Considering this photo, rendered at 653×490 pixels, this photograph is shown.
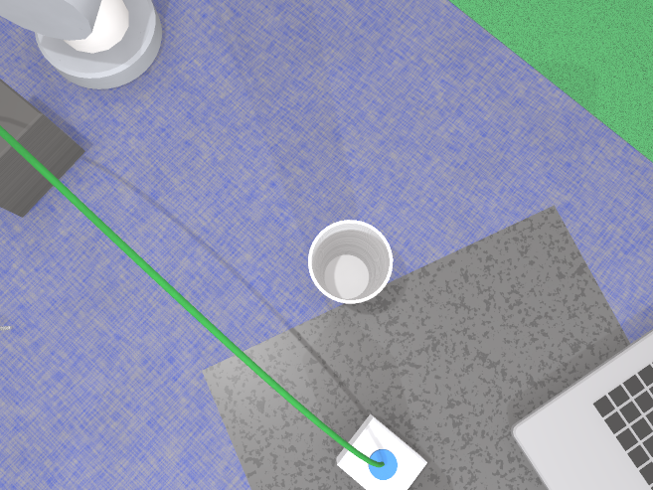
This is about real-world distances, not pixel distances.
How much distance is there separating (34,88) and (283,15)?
11.51 inches

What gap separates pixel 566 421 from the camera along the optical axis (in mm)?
613

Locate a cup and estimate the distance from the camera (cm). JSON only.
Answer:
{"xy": [350, 261], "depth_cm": 65.1}

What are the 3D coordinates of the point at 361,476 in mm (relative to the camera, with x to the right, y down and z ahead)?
(32, 215, 572)

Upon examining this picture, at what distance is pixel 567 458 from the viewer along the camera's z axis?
1.991 ft

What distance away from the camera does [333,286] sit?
2.120ft

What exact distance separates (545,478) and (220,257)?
1.301ft

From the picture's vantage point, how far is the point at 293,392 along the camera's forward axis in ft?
2.068

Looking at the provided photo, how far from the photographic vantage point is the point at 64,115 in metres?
0.685

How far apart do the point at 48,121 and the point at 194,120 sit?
15.4cm

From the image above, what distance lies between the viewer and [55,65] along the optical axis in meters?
0.662

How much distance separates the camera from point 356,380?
0.632m

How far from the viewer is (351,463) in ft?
1.883

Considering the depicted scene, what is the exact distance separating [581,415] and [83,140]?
600 millimetres

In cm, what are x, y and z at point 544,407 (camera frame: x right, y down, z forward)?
(21.9, 16.3, 61.7)
